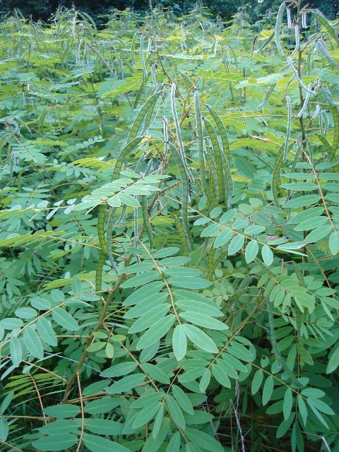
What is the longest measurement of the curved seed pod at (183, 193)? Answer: 15.5 cm
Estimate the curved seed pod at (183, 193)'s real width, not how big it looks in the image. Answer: 0.8 cm
